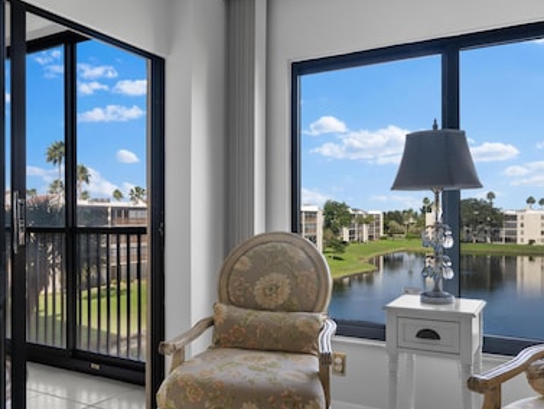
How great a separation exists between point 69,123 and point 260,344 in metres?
1.63

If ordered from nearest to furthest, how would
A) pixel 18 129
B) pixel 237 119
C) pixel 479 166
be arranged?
1. pixel 18 129
2. pixel 479 166
3. pixel 237 119

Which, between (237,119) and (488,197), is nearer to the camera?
(488,197)

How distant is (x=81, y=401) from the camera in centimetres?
286

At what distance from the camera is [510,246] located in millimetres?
2542

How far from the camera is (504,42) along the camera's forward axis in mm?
2570

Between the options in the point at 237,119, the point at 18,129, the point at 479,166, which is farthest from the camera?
the point at 237,119

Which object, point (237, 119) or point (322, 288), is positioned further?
point (237, 119)

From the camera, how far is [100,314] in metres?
3.21

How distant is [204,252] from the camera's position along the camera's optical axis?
9.72 ft

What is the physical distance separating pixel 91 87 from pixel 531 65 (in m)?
2.43

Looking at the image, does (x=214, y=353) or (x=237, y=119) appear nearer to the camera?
(x=214, y=353)

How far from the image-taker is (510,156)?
2545 mm

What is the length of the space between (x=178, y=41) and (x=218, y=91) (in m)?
0.38

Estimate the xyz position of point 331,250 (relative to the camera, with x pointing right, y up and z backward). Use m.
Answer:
(0.38, -0.29, -3.07)

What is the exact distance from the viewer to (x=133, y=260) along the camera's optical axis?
321 centimetres

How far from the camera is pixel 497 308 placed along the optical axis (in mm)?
2549

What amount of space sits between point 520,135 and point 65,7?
7.70 feet

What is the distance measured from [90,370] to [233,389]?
1701 millimetres

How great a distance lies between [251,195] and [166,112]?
2.35 feet

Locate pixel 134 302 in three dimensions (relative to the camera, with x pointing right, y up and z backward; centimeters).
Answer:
(-90, -65, -325)

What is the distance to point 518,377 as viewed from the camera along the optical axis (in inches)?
91.4

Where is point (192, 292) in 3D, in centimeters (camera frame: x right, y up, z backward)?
(-46, -51, -285)
